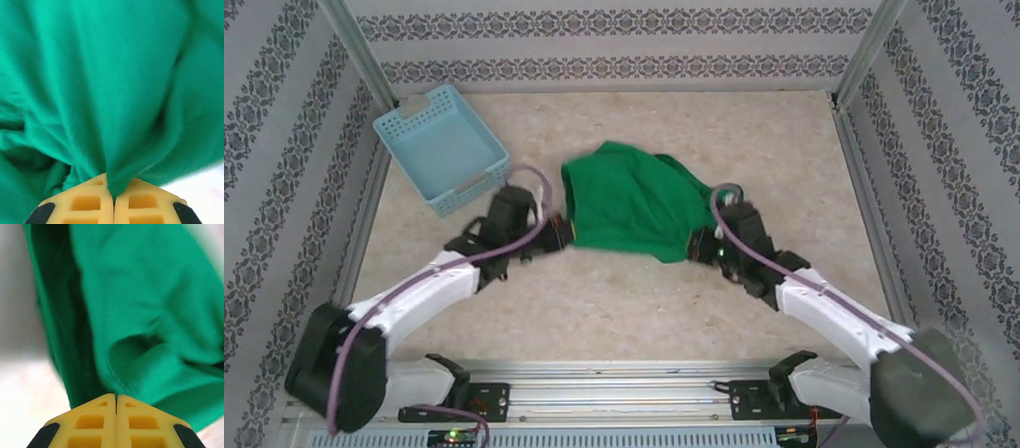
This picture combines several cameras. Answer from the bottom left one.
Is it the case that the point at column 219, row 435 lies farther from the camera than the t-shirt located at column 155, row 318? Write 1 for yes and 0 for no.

1

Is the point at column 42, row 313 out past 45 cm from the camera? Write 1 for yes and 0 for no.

0

